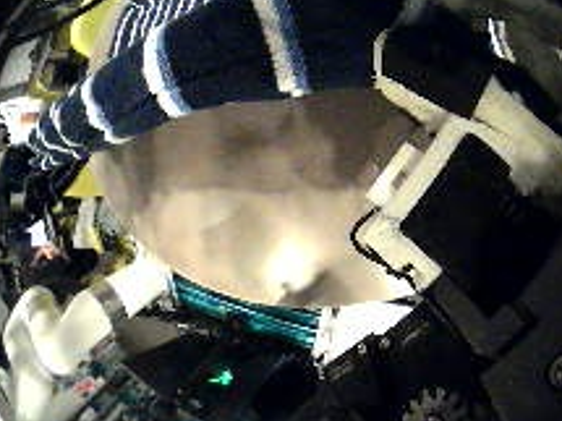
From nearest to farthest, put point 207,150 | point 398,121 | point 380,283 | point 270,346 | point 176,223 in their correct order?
point 398,121 → point 380,283 → point 207,150 → point 176,223 → point 270,346

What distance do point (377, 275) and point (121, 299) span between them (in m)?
0.435

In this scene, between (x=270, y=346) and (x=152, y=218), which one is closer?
(x=152, y=218)

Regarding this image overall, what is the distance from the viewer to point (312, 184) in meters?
0.187

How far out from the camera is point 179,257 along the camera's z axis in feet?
0.928

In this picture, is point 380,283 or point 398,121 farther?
point 380,283

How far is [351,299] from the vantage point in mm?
198

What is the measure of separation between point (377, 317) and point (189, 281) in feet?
1.199

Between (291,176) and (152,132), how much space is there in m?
0.215

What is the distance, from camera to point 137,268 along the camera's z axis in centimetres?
35.7

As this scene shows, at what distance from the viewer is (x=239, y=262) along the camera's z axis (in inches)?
9.49

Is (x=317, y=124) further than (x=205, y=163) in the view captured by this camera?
No

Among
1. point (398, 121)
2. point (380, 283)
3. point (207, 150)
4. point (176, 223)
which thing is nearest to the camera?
point (398, 121)

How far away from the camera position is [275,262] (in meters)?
0.222

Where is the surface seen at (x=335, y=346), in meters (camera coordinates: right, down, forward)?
(0.080, 0.201, 0.243)

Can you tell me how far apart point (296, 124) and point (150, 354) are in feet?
1.619

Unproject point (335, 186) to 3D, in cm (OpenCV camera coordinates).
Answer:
(5.1, -2.3, 18.0)

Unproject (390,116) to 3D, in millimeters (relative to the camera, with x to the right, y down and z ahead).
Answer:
(93, -85, 149)

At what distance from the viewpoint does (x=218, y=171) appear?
221 mm

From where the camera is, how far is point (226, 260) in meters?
0.248

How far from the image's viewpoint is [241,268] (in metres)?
0.242

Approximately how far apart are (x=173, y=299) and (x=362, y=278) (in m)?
0.429

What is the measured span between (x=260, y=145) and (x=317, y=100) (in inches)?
2.76
